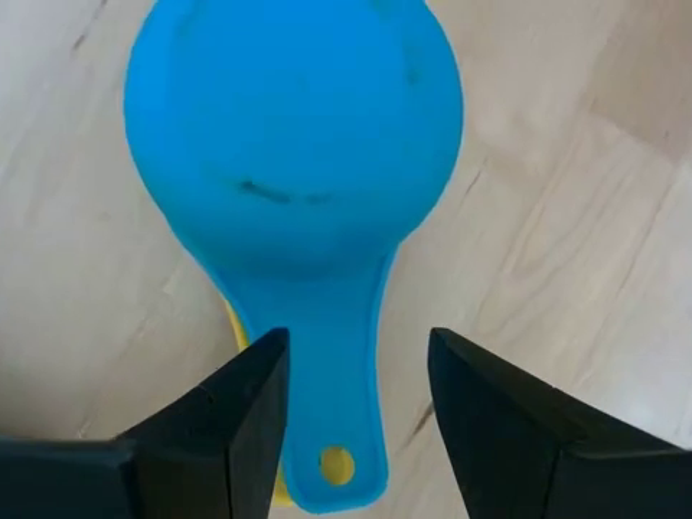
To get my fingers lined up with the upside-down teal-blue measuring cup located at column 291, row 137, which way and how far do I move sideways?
left 0.6 inches
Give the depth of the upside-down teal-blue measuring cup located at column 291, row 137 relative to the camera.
approx. 3.8 inches
